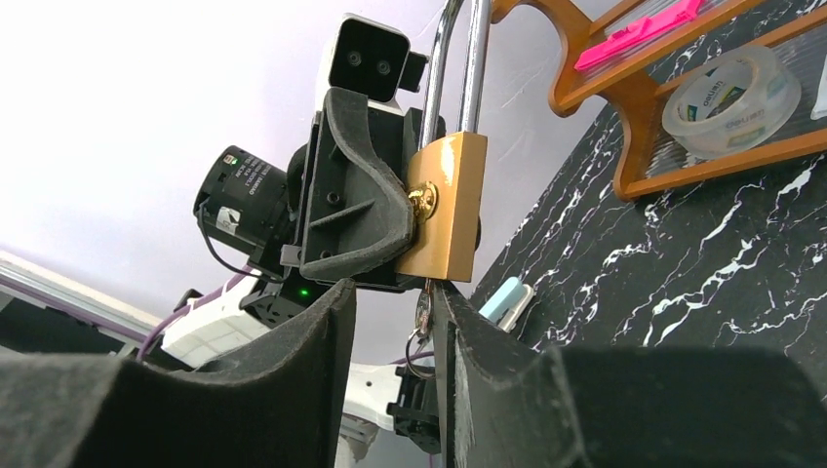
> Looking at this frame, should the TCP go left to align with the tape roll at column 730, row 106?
Nope
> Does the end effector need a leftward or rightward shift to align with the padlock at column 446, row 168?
right
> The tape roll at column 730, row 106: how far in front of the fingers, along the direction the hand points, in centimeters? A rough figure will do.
27
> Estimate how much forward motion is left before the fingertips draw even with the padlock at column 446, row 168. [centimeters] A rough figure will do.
2
